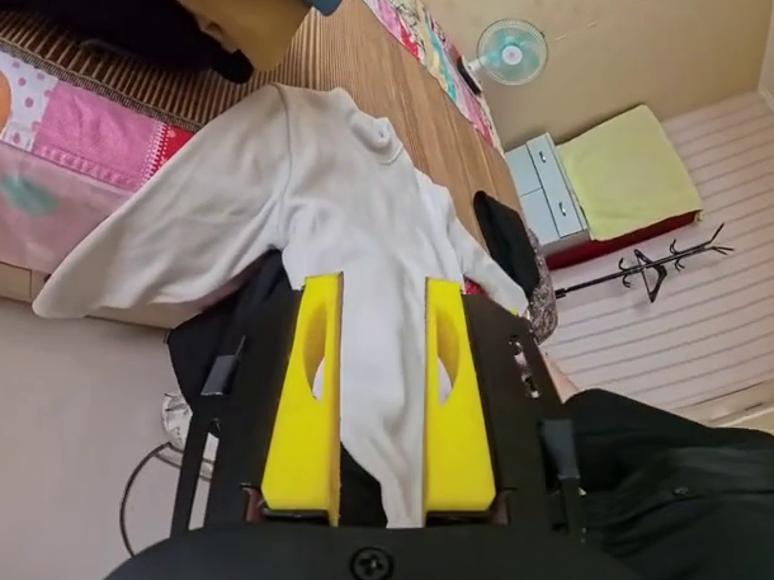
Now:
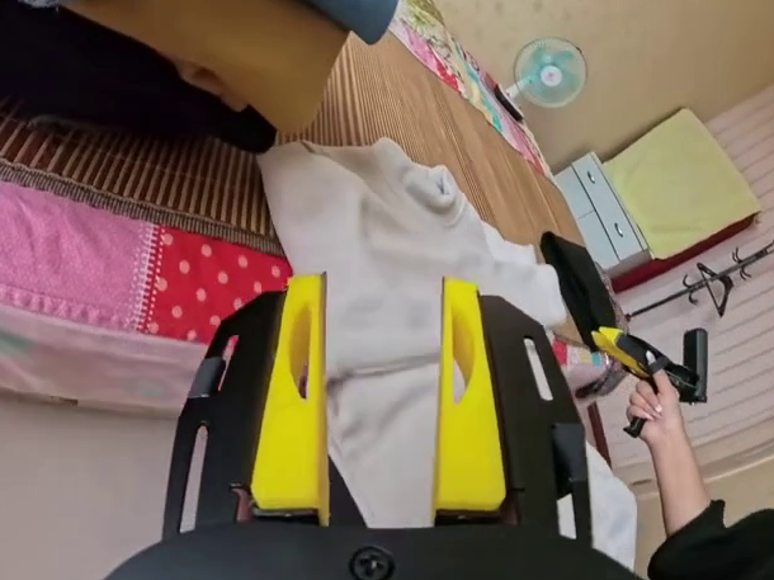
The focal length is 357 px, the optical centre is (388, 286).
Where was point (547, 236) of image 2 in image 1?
[480, 195]
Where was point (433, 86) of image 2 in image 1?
[392, 50]
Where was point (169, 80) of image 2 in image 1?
[188, 27]
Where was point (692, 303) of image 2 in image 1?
[625, 287]
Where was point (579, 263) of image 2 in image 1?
[506, 222]
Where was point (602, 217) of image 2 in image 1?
[547, 195]
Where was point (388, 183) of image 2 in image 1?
[339, 123]
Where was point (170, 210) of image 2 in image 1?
[175, 115]
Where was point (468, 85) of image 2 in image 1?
[430, 54]
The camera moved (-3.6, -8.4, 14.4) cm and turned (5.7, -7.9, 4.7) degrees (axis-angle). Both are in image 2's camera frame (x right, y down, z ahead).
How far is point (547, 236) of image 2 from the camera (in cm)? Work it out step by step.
Same point in image 1: (480, 195)
Lens distortion: too large to triangulate
Depth by eye ≈ 108.5 cm
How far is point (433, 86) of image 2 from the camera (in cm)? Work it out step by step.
Same point in image 1: (392, 50)
Lens distortion: too large to triangulate
Depth by eye ≈ 103.3 cm
